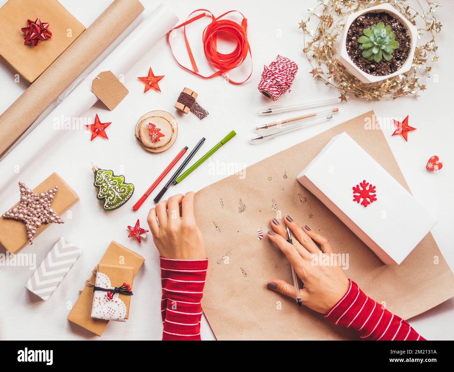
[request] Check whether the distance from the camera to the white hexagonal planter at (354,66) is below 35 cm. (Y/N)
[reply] N
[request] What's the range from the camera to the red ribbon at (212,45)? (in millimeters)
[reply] 767 mm
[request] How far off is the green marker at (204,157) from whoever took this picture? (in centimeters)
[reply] 76.2 cm
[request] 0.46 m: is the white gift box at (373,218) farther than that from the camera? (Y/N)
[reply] Y
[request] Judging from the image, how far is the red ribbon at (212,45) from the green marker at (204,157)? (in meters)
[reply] 0.195 m
